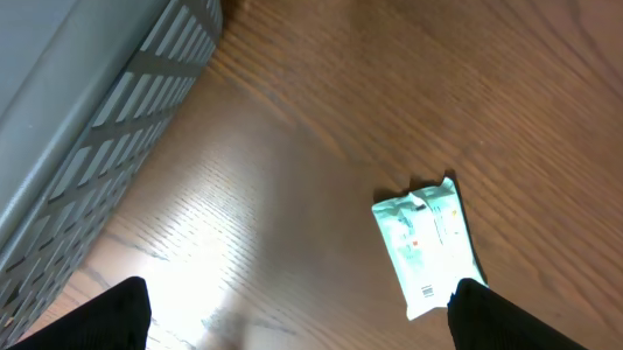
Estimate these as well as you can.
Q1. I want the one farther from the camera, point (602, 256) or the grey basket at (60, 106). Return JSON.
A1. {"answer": "point (602, 256)"}

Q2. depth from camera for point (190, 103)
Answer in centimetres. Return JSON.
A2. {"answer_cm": 36.0}

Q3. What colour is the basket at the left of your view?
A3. Grey

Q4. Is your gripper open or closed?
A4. Your gripper is open, with its two fingers spread wide apart.

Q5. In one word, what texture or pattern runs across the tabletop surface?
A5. Woodgrain

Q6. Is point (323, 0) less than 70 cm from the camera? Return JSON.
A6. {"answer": true}

